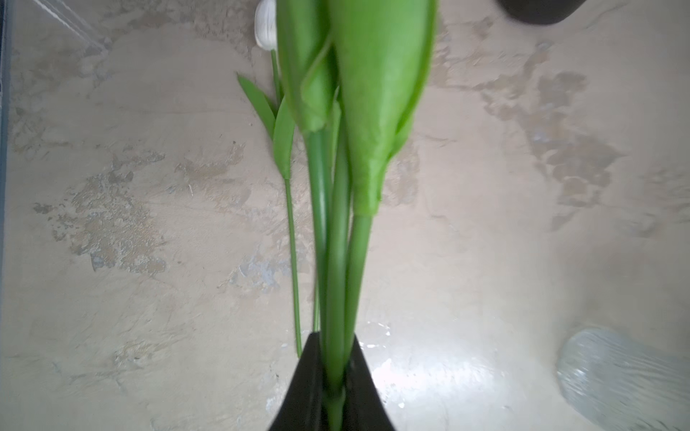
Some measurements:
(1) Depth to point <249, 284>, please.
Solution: roughly 24.4 cm
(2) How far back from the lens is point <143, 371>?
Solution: roughly 23.4 cm
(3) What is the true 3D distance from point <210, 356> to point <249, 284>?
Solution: roughly 7.4 cm
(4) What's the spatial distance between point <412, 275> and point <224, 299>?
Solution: roughly 19.2 cm
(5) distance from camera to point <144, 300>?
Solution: roughly 24.0 cm
